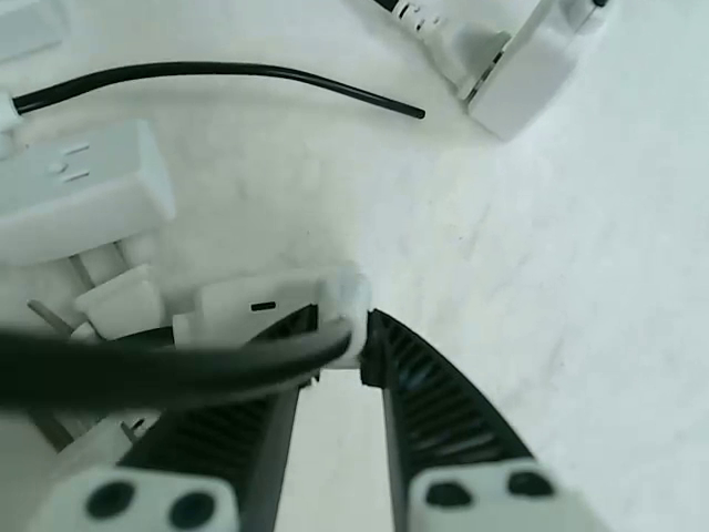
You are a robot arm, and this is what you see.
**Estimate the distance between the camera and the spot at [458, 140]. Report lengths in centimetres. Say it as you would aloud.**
Fifteen centimetres

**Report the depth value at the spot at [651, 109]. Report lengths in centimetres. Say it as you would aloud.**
Sixteen centimetres

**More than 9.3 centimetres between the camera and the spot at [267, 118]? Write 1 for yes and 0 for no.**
1

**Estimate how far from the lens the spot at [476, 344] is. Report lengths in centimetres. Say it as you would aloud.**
Fifteen centimetres

